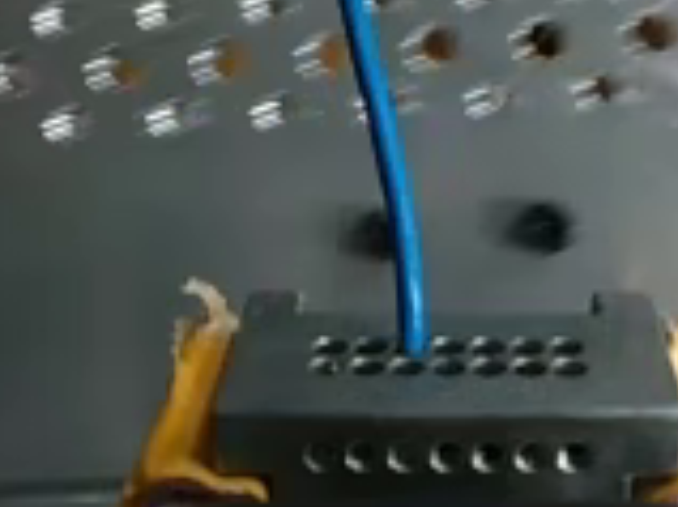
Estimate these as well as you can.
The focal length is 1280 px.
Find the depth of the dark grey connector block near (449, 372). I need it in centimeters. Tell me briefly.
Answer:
Around 11.8 cm.
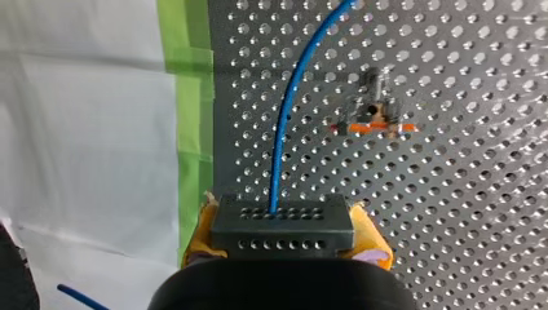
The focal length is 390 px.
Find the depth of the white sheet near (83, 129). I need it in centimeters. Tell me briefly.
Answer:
Around 45.0 cm.
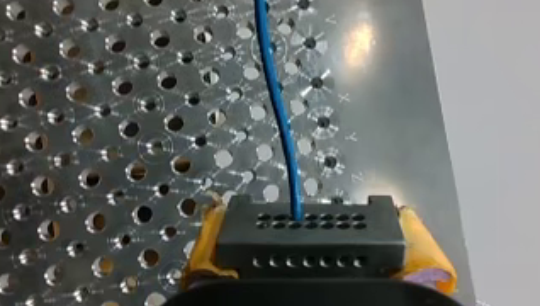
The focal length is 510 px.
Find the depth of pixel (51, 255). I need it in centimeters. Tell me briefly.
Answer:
Around 23.2 cm.
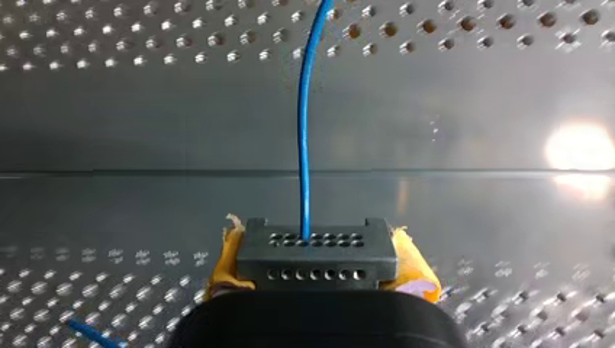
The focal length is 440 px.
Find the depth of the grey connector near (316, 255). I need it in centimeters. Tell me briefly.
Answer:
Around 11.2 cm.
